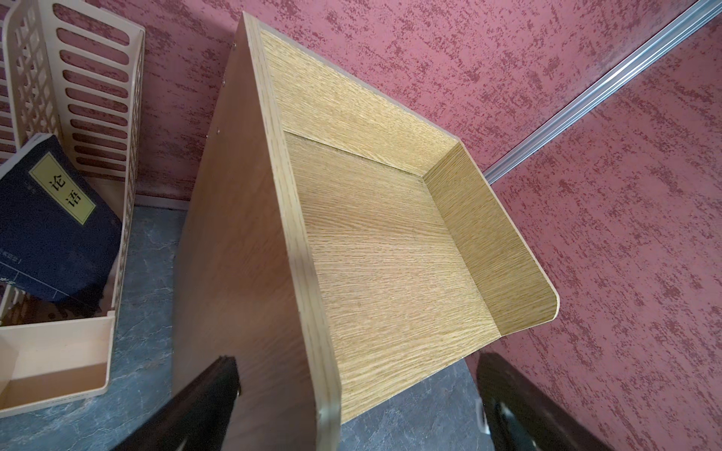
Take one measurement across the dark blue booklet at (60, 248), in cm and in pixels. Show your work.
Physical span: about 17.2 cm
Edges: (60, 146), (60, 304)
Span in the image = 304 - 146 = 158 px
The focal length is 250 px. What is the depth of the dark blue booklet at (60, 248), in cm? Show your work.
Depth = focal length * physical span / span in the image = 250 * 17.2 / 158 = 27.2 cm
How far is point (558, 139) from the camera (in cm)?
67.8
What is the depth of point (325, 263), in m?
0.21
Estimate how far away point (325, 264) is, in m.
0.21
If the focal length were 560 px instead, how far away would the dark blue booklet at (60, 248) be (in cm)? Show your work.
Depth = focal length * physical span / span in the image = 560 * 17.2 / 158 = 61.0 cm
